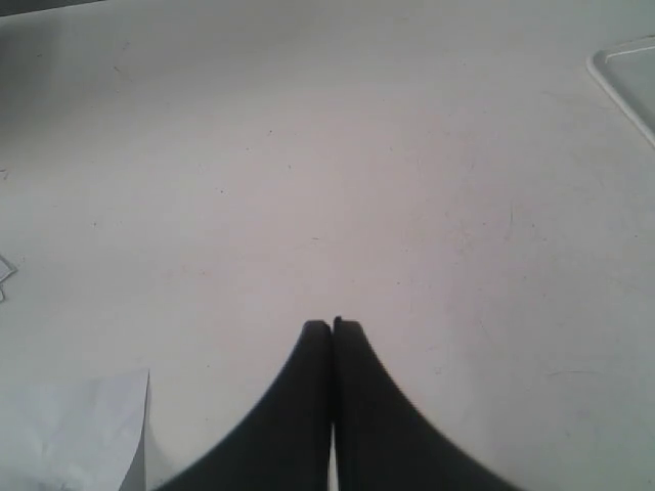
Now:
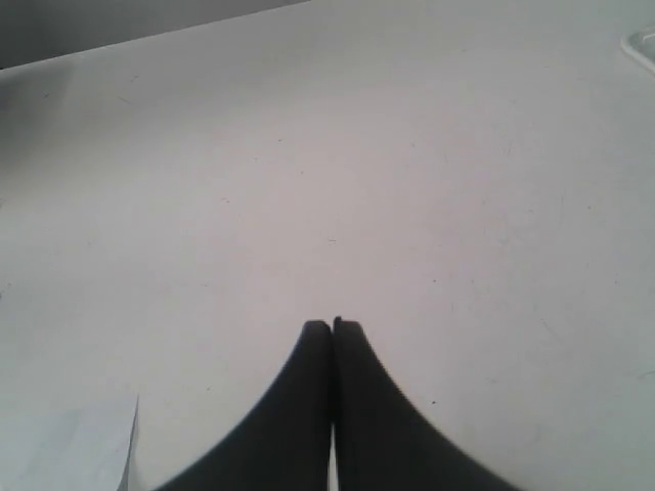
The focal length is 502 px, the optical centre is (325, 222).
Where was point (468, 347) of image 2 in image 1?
[421, 344]
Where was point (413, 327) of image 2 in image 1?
[379, 324]
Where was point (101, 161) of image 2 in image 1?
[100, 136]
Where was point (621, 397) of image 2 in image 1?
[533, 392]
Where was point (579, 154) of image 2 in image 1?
[533, 173]
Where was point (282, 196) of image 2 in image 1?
[272, 191]
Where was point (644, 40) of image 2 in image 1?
[607, 59]
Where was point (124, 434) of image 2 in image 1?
[139, 401]
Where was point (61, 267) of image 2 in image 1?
[71, 245]
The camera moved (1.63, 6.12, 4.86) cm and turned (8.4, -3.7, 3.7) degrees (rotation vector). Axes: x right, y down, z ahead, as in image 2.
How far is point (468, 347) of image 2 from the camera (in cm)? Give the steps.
Same point in image 1: (421, 344)
Lens distortion: small
Corrected for the turn = (421, 344) rotated by (-8.4, 3.7, -3.7) degrees = (471, 420)
Parallax in y = 420 - 347 = 73 px
Pixels from centre = 420 - 222 = 198 px
Depth = (focal length * move down - pixels from centre * move ahead) / parallax = (502 * 6.12 - 198 * 4.86) / 73 = (3072.24 - 962.28) / 73 = 2109.96 / 73 = 28.9 cm
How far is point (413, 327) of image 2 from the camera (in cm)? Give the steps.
Same point in image 1: (379, 324)
Lens distortion: small
Corrected for the turn = (379, 324) rotated by (-8.4, 3.7, -3.7) degrees = (424, 400)
Parallax in y = 400 - 327 = 73 px
Pixels from centre = 400 - 222 = 178 px
Depth = (focal length * move down - pixels from centre * move ahead) / parallax = (502 * 6.12 - 178 * 4.86) / 73 = (3072.24 - 865.08) / 73 = 2207.16 / 73 = 30.2 cm
